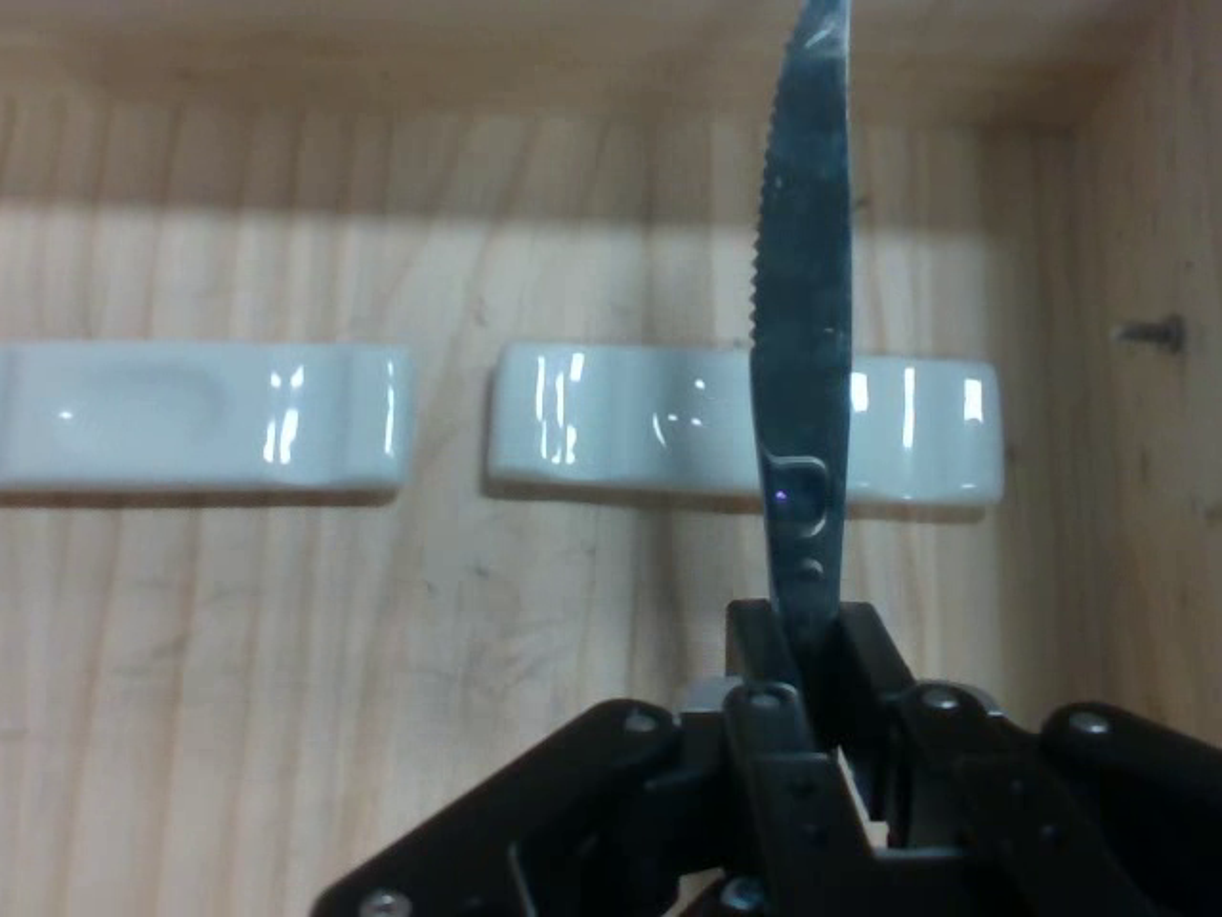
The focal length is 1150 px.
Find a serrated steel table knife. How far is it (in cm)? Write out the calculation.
Position in the image: (808, 323)
Edges: (753, 339), (850, 339)
Size in the image = 850 - 753 = 97 px
True size ≈ 1.4 cm
Depth = focal length × true size / size in the image = 1150 × 1.4 / 97 = 16.6 cm
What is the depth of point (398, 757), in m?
0.25
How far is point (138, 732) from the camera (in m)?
0.25
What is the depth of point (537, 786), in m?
0.12
